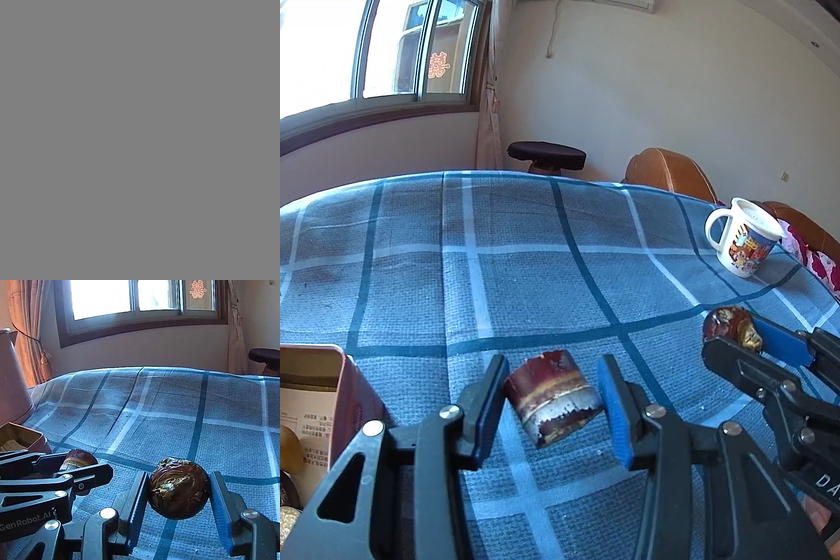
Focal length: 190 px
<question>How far apart, point to point, are the surface at (180, 301) and the surface at (111, 372)? Round it. Reply in plain English.</question>
<answer>Just about 154 cm.</answer>
<question>The surface at (111, 316) is how far from the camera? Round it. Reply in plain English.</question>
<answer>The depth is 122 cm.</answer>
<question>Range to the surface at (47, 346)? Round it. Reply in plain English.</question>
<answer>100 cm, roughly.</answer>
<question>Identify whichever of the surface at (122, 346) and the surface at (180, 301) lies farther from the camera. Reply in plain English.</question>
<answer>The surface at (180, 301), by depth.</answer>
<question>What depth does the camera see the surface at (111, 372) at? Round it. Reply in plain English.</question>
<answer>The surface at (111, 372) sits about 41 cm away.</answer>
<question>Tell me if the surface at (218, 547) is beyond 20 cm from the camera. Yes or no?</question>
<answer>No</answer>
<question>How far away does the surface at (210, 408) sit from the point where this was shot? Round it. Reply in plain English.</question>
<answer>The surface at (210, 408) sits about 29 cm away.</answer>
